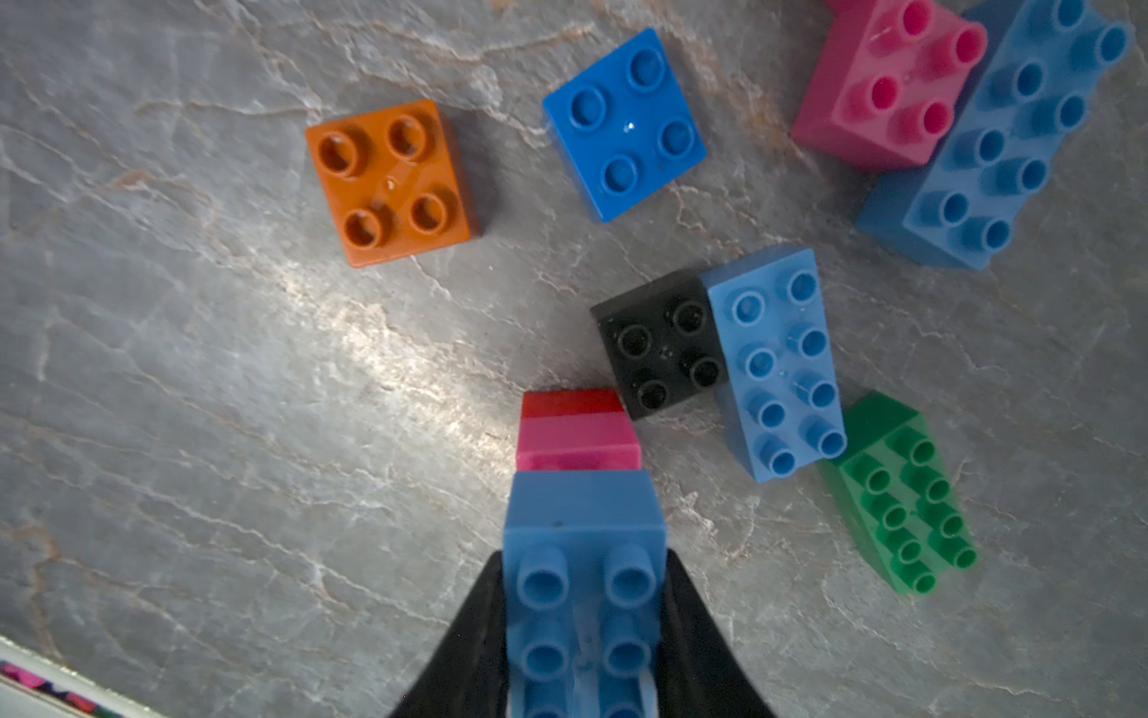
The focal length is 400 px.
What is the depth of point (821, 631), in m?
0.18
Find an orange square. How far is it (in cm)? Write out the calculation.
Position in the image: (384, 155)
Edges: (328, 200), (459, 165)
Apparent size = √((459 − 328)² + (200 − 165)²) = 136 px
Actual size ≈ 3.2 cm
Distance from the camera = focal length × actual size / apparent size = 400 × 3.2 / 136 = 9.4 cm
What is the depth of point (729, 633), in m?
0.17
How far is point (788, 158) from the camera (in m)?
0.12
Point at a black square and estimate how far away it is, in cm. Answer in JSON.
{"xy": [655, 325], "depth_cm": 11.4}
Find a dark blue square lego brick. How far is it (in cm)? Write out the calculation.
Position in the image: (623, 125)
Edges: (567, 163), (681, 91)
Apparent size = √((681 − 567)² + (163 − 91)²) = 135 px
Actual size ≈ 3.3 cm
Distance from the camera = focal length × actual size / apparent size = 400 × 3.3 / 135 = 9.8 cm
